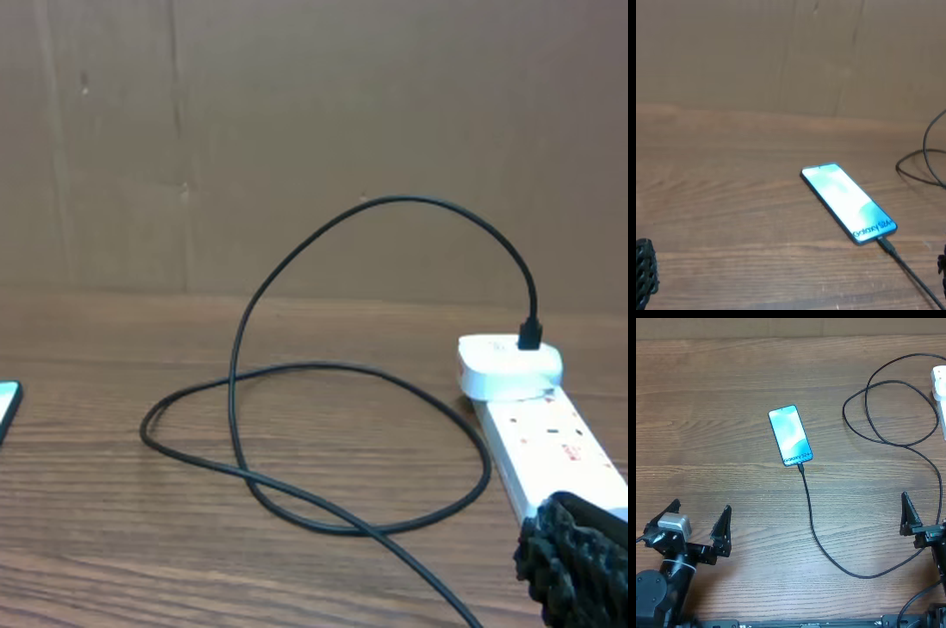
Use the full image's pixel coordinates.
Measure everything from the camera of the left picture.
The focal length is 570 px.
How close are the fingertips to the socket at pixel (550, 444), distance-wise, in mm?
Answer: 327
